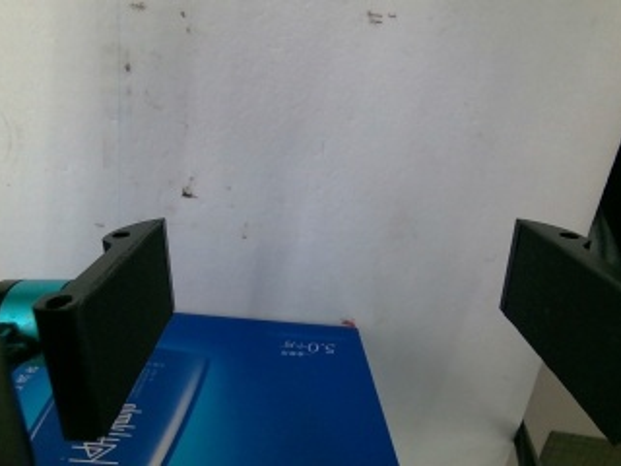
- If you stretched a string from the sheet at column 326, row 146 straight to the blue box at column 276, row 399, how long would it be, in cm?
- Looks like 14.4 cm.
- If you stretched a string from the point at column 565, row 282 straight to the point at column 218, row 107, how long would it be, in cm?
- Looks like 20.5 cm.
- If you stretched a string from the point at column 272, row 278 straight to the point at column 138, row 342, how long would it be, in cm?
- Looks like 19.2 cm.
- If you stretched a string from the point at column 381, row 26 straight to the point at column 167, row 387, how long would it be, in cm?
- Looks like 22.2 cm.
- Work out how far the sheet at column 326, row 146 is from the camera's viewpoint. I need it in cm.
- Somewhere near 25.2 cm.
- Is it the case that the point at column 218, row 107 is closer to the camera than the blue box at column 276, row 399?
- Nope
